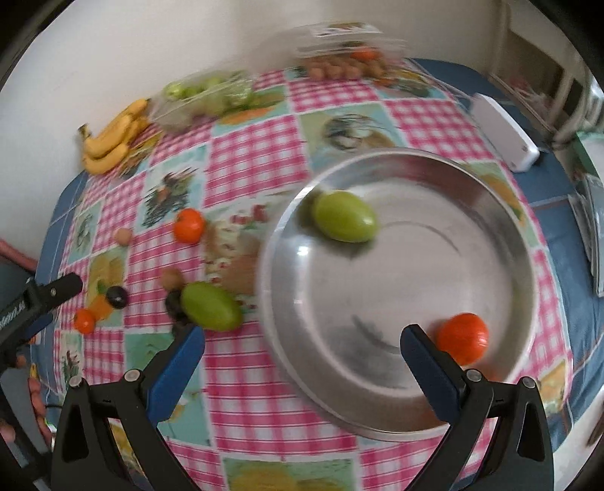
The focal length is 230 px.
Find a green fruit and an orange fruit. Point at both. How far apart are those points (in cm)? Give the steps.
Green fruit: at (345, 216), depth ≈ 17.3 cm
Orange fruit: at (463, 337), depth ≈ 12.2 cm
Offset across the image ≈ 11.4 cm
Depth offset = 17.3 − 12.2 = 5.1 cm
Distance = √(offset across the image² + depth offset²) = √(11.4² + 5.1²) = 12.5 cm
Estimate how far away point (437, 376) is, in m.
0.067
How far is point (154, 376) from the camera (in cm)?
6.3
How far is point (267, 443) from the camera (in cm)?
14.9
